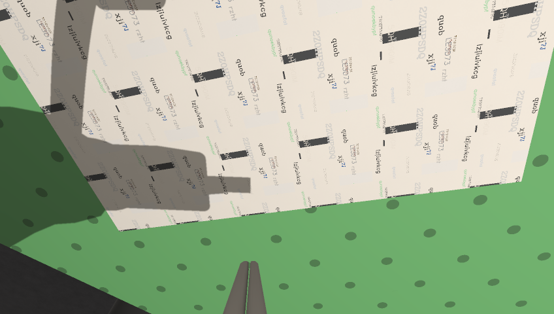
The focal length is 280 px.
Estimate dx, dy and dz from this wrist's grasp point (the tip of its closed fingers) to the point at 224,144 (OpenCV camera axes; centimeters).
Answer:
(-2.1, -6.2, 4.7)

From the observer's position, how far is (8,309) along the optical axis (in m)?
1.81

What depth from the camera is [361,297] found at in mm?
254

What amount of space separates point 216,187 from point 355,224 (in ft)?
0.35

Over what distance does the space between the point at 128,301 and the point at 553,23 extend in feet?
1.25

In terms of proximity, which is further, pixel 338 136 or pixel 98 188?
pixel 98 188

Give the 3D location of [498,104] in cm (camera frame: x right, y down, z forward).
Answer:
(12.7, -3.0, 16.2)

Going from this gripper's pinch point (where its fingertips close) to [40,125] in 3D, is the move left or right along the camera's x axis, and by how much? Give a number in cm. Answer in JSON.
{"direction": "left", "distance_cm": 14.4}

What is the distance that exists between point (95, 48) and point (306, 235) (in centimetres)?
18.6

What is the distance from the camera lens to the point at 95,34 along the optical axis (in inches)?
6.17

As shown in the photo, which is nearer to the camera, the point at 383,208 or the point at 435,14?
the point at 435,14

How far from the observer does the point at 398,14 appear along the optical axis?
14.3 centimetres

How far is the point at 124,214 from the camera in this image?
0.727ft

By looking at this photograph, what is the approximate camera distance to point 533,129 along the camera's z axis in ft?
0.55

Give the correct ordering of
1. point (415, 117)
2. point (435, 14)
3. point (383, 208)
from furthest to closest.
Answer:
point (383, 208) → point (415, 117) → point (435, 14)

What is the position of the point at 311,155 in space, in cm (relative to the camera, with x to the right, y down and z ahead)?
(2.3, -0.1, 18.5)

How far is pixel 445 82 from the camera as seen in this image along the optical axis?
0.517ft

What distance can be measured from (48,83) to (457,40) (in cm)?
23.6

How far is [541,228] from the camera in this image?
8.00 inches

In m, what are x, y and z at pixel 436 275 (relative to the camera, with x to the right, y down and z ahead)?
(0.132, 0.098, 0.234)

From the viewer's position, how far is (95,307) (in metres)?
1.74

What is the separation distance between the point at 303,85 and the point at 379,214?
0.365 ft

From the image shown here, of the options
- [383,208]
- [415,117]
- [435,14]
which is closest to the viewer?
[435,14]

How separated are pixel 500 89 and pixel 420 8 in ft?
0.22

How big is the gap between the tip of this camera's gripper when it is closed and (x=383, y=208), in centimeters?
11.2
